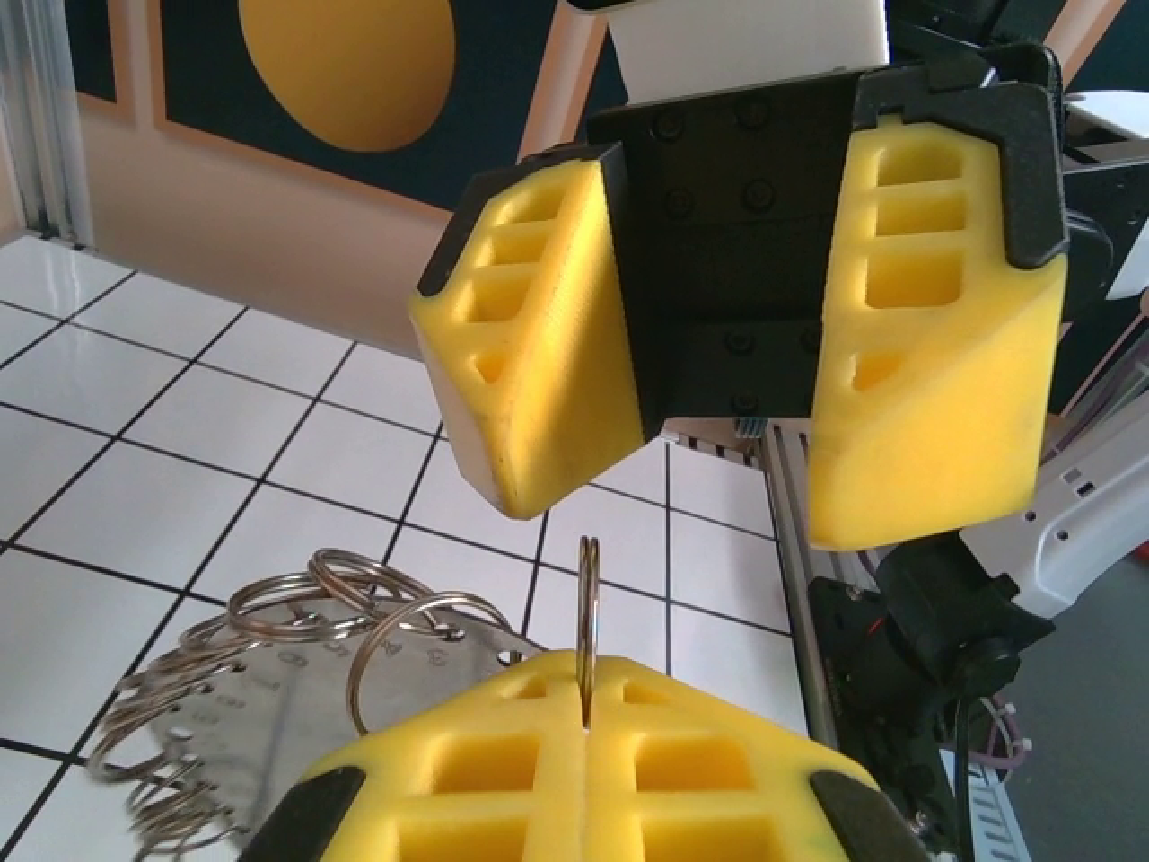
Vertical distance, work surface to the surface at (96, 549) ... 0.0 centimeters
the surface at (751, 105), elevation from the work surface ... 35.7 centimeters
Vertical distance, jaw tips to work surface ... 29.9 centimeters
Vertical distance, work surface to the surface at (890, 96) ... 36.8 centimeters
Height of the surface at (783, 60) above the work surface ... 36.4 centimeters
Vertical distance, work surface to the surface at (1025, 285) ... 36.0 centimeters
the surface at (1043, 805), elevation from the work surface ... 0.0 centimeters
